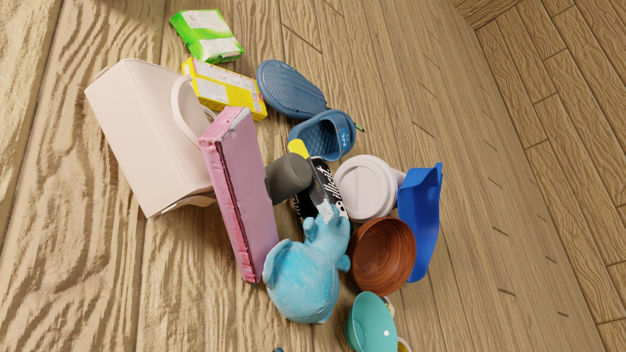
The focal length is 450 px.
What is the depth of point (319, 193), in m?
0.729
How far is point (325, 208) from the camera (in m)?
0.686
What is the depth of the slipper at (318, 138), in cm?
88.1
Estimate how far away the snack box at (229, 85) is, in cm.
75.6
